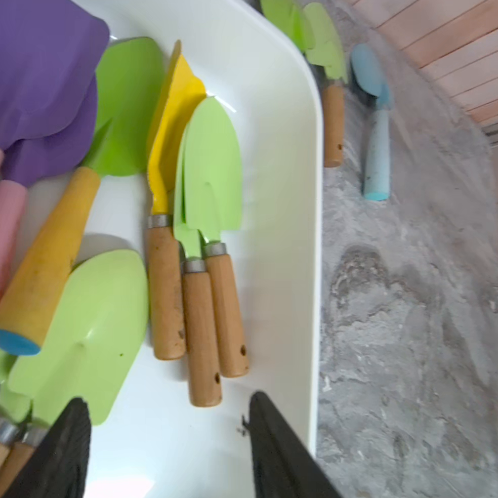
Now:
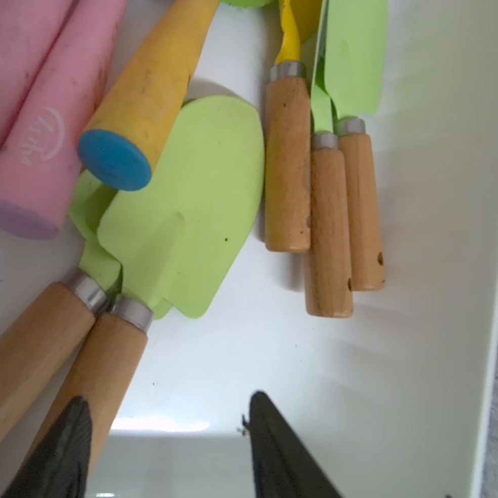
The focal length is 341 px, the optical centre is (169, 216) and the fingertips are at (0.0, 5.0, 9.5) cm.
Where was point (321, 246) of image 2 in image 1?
[194, 351]
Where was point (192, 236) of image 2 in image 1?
[92, 359]
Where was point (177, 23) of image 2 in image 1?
[60, 221]
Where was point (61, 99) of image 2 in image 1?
out of view
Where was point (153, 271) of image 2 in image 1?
[58, 397]
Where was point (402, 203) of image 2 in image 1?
[259, 302]
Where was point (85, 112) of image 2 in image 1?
out of view
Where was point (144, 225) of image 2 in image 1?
[49, 362]
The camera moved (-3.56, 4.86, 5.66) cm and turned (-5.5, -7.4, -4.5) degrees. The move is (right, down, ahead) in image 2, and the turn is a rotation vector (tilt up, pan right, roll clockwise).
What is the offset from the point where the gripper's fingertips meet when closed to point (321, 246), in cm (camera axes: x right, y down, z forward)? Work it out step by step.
Match in image 1: (194, 351)
Lens distortion: small
Without the rotation = (194, 351) rotated by (5.5, 7.4, 4.5) degrees = (228, 319)
Disparity in x = 228 - 321 = -93 px
Pixels from centre = 228 - 169 = 59 px
Depth = (focal length * move right - pixels from centre * move ahead) / disparity = (341 * (-3.56) - 59 * 5.66) / (-93) = (-1213.96 - 333.94) / (-93) = -1547.9 / (-93) = 16.6 cm
Right of the camera = (x - centre x) * depth / focal length = (321 - 169) * 16.6 / 341 = 7.4 cm
Down from the camera = (y - centre y) * depth / focal length = (246 - 216) * 16.6 / 341 = 1.5 cm
Offset = (right, down, depth) - fingertips = (7.4, 1.5, 16.6) - (0.0, 5.0, 9.5) = (7.4, -3.5, 7.1) cm
Would the fingertips close on that exact spot? no
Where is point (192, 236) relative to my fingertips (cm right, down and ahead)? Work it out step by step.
Match in image 1: (92, 359)
Lens distortion: small, but non-square pixels can throw off triangulation
Depth by eye: about 15.0 cm
Right of the camera = (x - centre x) * depth / focal length = (192 - 169) * 15.0 / 341 = 1.0 cm
Down from the camera = (y - centre y) * depth / focal length = (236 - 216) * 15.0 / 341 = 0.9 cm
Offset = (right, down, depth) - fingertips = (1.0, 0.9, 15.0) - (0.0, 5.0, 9.5) = (1.0, -4.1, 5.5) cm
Would the fingertips close on that exact spot? no
